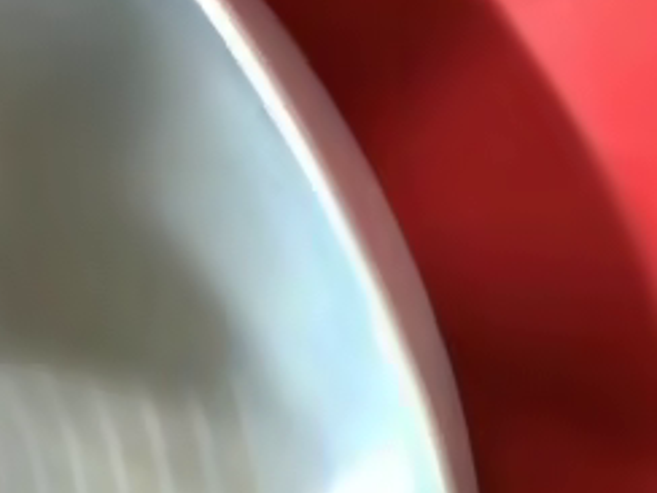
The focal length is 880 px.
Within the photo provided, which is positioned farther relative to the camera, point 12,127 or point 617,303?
point 12,127

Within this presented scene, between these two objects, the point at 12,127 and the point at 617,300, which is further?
the point at 12,127

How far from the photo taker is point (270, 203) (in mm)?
91

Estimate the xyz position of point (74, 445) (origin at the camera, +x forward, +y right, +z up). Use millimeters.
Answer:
(115, -31, -25)

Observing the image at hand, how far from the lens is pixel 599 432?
8.6 centimetres

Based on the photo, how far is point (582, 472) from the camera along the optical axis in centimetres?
8.8

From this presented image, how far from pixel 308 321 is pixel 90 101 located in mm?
33

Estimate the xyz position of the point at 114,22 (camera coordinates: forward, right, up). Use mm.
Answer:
(95, -21, 22)

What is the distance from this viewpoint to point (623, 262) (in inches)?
3.18

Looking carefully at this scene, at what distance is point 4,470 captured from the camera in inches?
4.85

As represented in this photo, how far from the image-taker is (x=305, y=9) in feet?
0.299

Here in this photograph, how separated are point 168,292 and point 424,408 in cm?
3.2

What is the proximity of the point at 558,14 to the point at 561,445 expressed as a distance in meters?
0.043

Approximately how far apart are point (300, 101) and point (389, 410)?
32 millimetres

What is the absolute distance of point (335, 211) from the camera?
85 millimetres

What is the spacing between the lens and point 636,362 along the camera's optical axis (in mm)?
82
